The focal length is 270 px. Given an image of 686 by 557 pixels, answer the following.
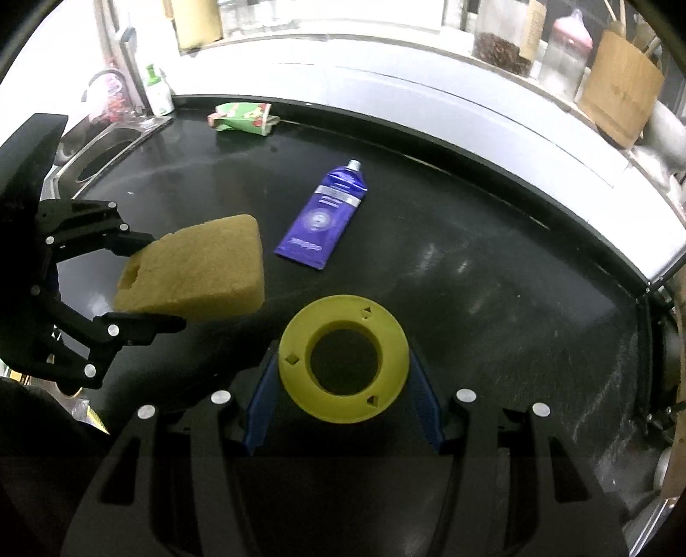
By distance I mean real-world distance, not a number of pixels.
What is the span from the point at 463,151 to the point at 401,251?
0.616 feet

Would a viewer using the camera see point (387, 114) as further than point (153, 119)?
No

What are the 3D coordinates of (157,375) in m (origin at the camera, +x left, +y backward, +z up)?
(0.176, -0.193, -0.091)

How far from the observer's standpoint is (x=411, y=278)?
252 millimetres

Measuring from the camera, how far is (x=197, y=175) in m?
0.342

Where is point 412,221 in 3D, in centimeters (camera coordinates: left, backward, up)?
(-7.9, -29.1, 6.5)

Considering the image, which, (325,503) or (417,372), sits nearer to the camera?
(417,372)

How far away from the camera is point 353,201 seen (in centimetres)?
29.0

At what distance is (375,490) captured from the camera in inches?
6.06

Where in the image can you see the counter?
(494, 300)

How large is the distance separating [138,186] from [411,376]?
0.500 metres

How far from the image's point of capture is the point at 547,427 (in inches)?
2.07

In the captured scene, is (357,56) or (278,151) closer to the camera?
(357,56)

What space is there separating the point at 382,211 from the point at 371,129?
163 millimetres

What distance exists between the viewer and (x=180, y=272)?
0.441 ft

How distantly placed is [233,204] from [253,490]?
30.9 centimetres

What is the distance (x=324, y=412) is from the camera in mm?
101

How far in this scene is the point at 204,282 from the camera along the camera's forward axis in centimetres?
13.2
